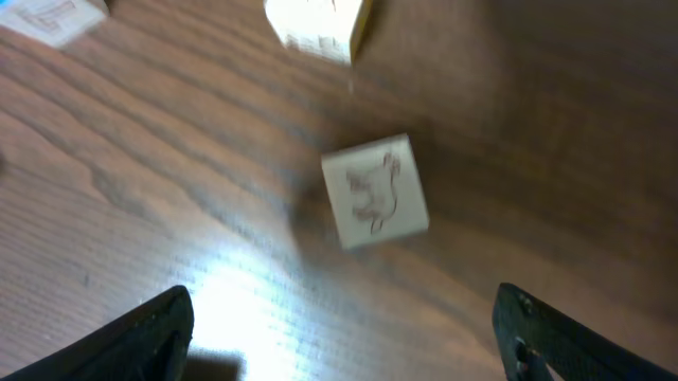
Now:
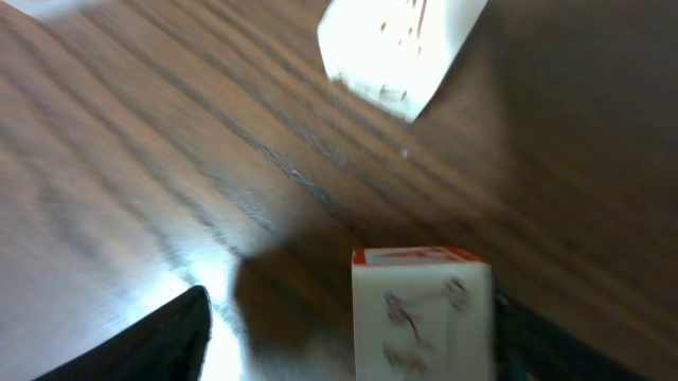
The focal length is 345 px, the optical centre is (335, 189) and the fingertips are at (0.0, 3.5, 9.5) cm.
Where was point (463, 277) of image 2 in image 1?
[392, 151]
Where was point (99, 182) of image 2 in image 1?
[133, 159]
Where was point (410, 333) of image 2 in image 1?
[367, 195]
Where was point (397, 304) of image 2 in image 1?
[355, 179]
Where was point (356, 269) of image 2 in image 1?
[324, 164]
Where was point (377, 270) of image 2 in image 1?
[337, 160]
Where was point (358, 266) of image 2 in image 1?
[325, 163]
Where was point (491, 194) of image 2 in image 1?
[418, 105]
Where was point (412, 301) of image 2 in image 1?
[364, 175]
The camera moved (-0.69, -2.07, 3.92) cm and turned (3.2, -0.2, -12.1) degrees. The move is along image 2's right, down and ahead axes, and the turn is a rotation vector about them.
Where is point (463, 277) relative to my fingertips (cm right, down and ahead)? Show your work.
Match in image 1: (392, 151)
Lens distortion: small
Without the rotation = (392, 151) rotated by (-3.2, 0.2, 12.1) degrees = (398, 183)
Parallax in y = 183 − 277 = -94 px
Pixels from centre = 183 − 189 = -6 px
Depth = (focal length × move down − pixels from centre × move ahead) / parallax = (345 × (-2.07) − (-6) × 3.92) / (-94) = (-714.15 − (-23.52)) / (-94) = -690.63 / (-94) = 7.3 cm
Right of the camera = (x − centre x) × depth / focal length = (463 − 335) × 7.3 / 345 = 2.7 cm
Down from the camera = (y − centre y) × depth / focal length = (277 − 189) × 7.3 / 345 = 1.9 cm
From the fingertips = (right, down, depth) − fingertips = (2.7, 1.9, 7.3) − (0.0, 3.5, 9.5) = (2.7, -1.6, -2.2) cm
Between the fingers? no
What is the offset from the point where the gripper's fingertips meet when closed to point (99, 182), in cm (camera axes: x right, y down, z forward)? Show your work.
Match in image 1: (133, 159)
Lens distortion: small
Without the rotation = (133, 159) rotated by (-3.2, 0.2, 12.1) degrees = (145, 137)
Parallax in x = 145 − 99 = 46 px
Pixels from centre = 145 − 335 = -190 px
Depth = (focal length × move right − pixels from centre × move ahead) / parallax = (345 × (-0.69) − (-190) × 3.92) / 46 = (-238.05 − (-744.8)) / 46 = 506.75 / 46 = 11.0 cm
Right of the camera = (x − centre x) × depth / focal length = (99 − 335) × 11.0 / 345 = -7.5 cm
Down from the camera = (y − centre y) × depth / focal length = (182 − 189) × 11.0 / 345 = -0.2 cm
From the fingertips = (right, down, depth) − fingertips = (-7.5, -0.2, 11.0) − (0.0, 3.5, 9.5) = (-7.5, -3.7, 1.5) cm
Between the fingers? no
